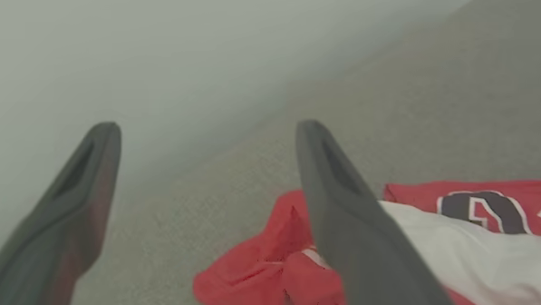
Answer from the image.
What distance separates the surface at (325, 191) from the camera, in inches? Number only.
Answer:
3.4
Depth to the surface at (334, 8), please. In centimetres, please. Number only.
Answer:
62.1
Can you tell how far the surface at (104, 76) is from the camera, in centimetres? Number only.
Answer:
48.4
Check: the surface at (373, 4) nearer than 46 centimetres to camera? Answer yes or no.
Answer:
no
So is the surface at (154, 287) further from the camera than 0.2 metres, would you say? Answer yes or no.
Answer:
yes
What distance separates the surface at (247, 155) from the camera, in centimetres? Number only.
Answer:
42.0
